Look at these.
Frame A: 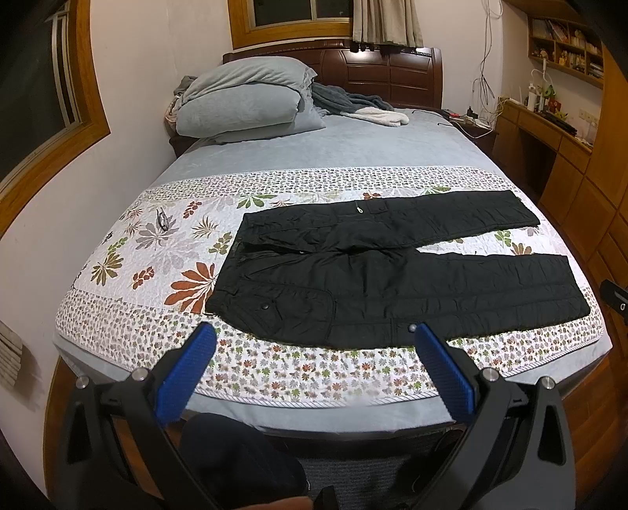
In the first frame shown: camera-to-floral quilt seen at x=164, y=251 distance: 59.7 cm.
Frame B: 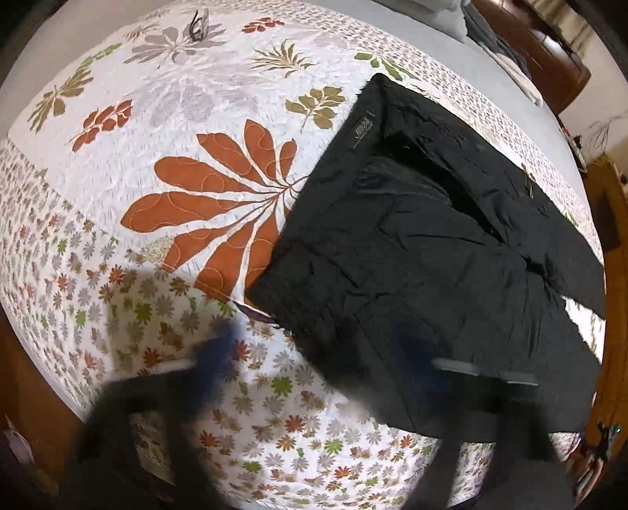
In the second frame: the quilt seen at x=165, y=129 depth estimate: 16.4 cm.
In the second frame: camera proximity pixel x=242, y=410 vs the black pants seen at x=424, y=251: Pixel x=242, y=410.
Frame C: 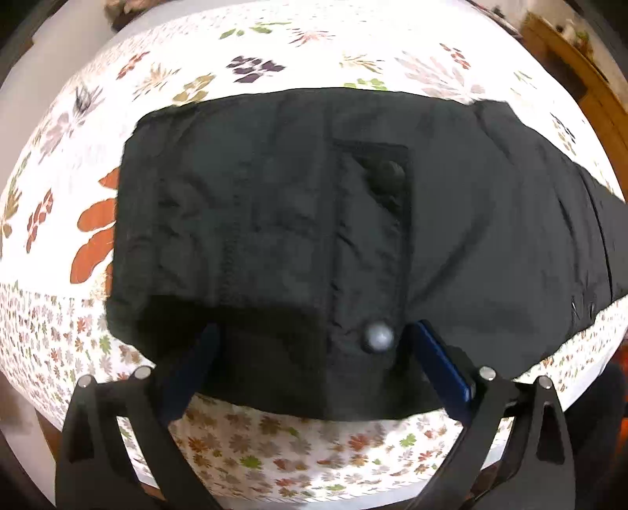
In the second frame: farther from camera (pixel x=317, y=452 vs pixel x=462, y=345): Pixel x=462, y=345.
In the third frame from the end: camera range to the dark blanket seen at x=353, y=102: 133.3 cm.
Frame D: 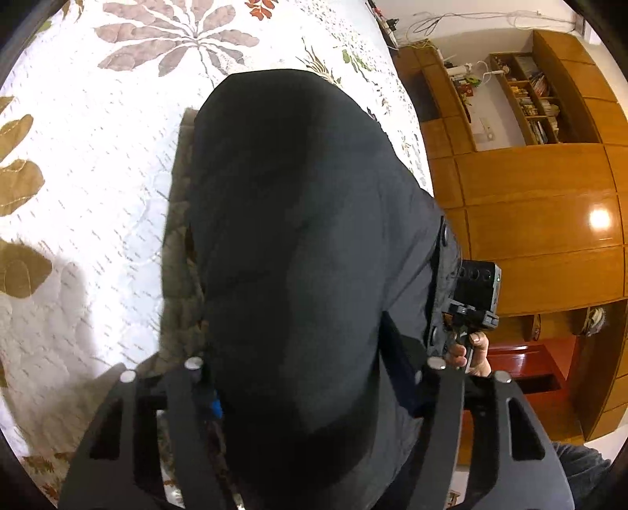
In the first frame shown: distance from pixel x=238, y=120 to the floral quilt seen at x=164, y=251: 83.7 cm.
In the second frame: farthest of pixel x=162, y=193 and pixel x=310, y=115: Pixel x=310, y=115.
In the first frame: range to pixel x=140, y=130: 127.4 cm.
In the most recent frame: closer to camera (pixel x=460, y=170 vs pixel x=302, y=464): Pixel x=302, y=464.
